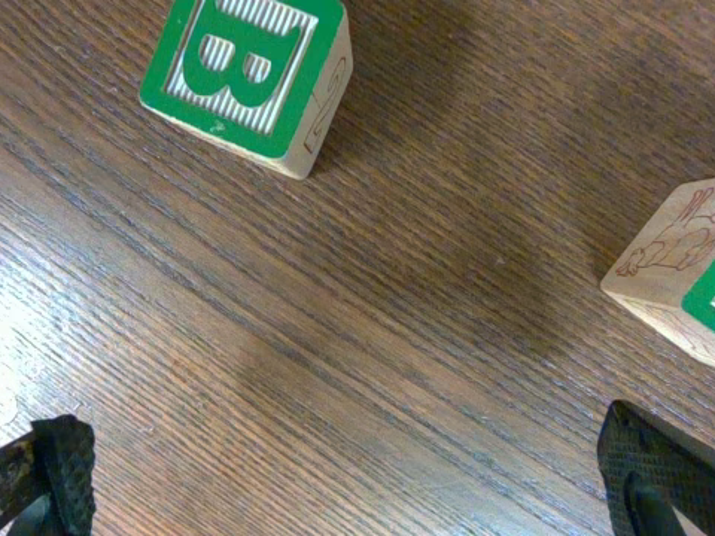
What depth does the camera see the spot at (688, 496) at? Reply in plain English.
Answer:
The camera is 65 millimetres from the spot at (688, 496).
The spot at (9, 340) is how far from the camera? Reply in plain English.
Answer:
Roughly 123 millimetres.
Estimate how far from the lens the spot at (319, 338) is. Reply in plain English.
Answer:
Maybe 119 millimetres.
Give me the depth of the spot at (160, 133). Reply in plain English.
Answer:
117 millimetres, roughly.
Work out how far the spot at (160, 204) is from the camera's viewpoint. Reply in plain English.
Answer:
119 millimetres, roughly.
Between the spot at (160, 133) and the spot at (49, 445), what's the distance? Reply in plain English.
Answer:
Close to 74 millimetres.
